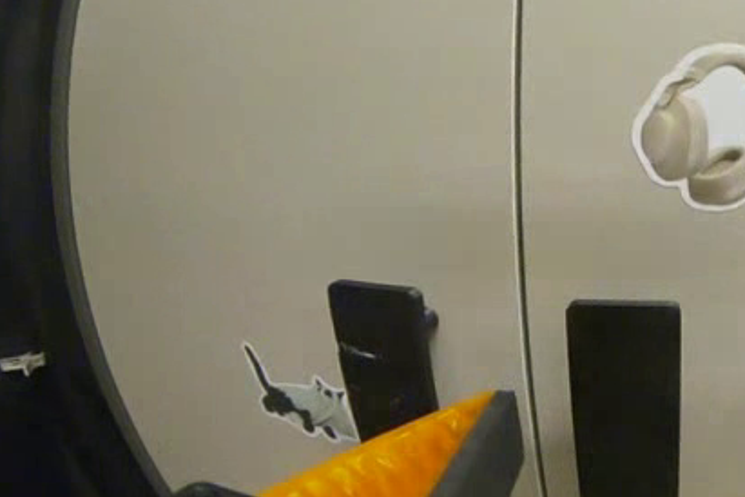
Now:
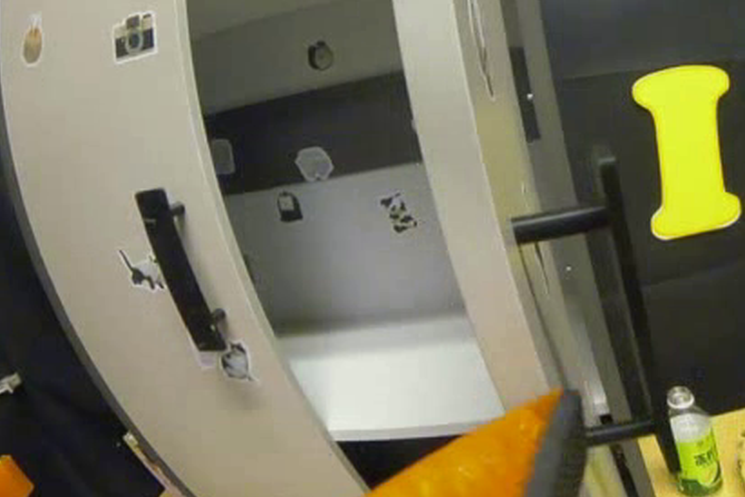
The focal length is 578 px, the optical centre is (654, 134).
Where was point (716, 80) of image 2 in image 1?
out of view
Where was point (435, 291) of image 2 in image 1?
hidden
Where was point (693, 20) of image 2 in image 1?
out of view
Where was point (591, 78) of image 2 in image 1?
out of view
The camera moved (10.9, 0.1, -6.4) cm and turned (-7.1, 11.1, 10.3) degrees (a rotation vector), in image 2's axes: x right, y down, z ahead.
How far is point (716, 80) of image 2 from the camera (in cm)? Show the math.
Match in image 1: out of view, so can't triangulate
Depth by eye ≈ 100.6 cm
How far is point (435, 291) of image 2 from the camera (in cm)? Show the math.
Match in image 1: hidden, so can't triangulate
Depth by eye ≈ 68.3 cm
